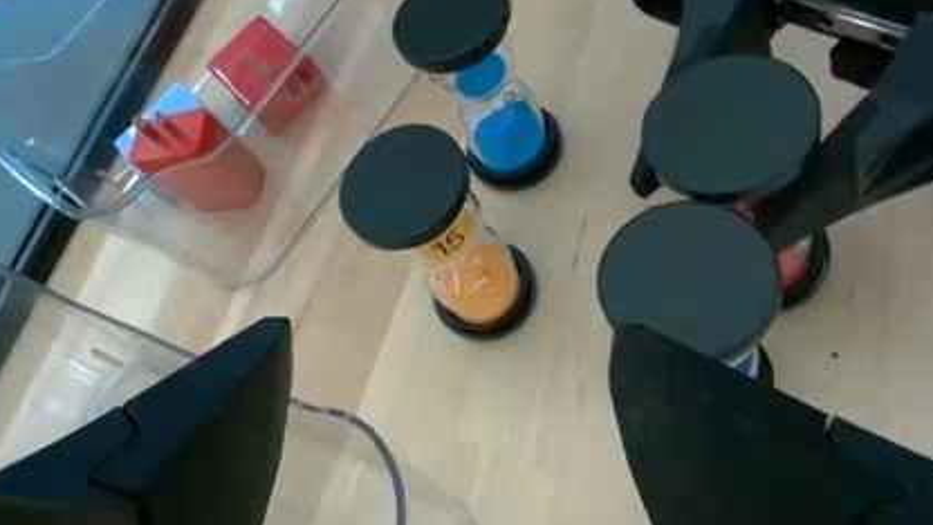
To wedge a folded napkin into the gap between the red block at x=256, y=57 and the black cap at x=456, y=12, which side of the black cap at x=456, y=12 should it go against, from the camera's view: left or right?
left
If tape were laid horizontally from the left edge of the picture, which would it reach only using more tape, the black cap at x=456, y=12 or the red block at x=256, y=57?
the black cap
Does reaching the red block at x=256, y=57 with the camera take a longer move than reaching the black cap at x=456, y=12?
yes
